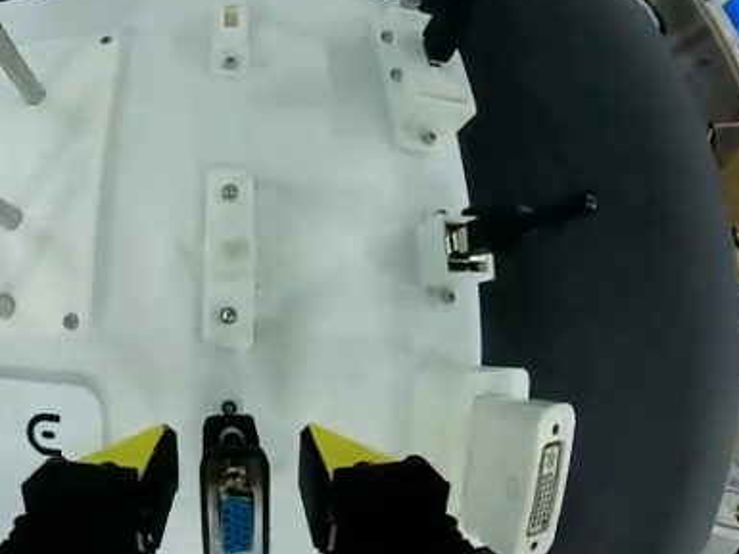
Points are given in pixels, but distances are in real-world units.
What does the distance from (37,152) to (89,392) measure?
0.088 metres

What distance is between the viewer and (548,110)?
7.97 inches

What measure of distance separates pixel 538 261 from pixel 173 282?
0.502ft

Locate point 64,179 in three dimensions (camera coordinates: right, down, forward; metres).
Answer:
(-0.100, -0.035, 0.105)

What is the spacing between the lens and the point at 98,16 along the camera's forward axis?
0.121m

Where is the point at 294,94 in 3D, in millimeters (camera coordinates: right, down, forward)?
(-25, -70, 144)

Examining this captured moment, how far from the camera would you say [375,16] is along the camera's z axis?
16.6cm

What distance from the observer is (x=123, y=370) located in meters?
0.107

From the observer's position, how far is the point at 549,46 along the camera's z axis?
221 millimetres

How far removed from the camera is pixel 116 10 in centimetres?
12.4

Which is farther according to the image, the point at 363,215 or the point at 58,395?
the point at 363,215

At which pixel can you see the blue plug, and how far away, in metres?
(231, 522), 0.073 metres

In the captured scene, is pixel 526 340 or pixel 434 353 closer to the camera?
pixel 434 353

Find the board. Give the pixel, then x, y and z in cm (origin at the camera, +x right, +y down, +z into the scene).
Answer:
[143, 238], at (-7.2, -1.3, 11.6)

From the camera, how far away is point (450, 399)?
12.0 centimetres

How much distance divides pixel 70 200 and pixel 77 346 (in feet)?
0.163

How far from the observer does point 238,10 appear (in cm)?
12.9

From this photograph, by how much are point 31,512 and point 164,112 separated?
134mm

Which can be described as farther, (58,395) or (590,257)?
(590,257)
